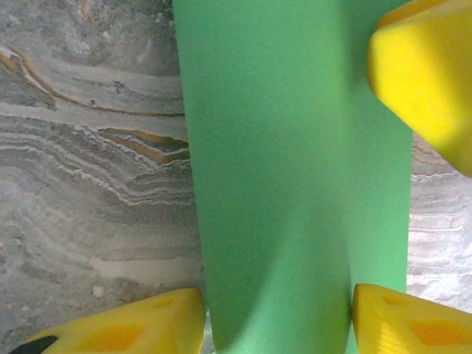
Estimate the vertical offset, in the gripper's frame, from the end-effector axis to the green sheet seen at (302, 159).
Up: 4.5 cm.
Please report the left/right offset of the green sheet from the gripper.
Right: 0.6 cm.
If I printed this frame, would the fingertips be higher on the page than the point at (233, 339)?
Yes.
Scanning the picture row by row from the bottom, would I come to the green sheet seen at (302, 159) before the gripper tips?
No.
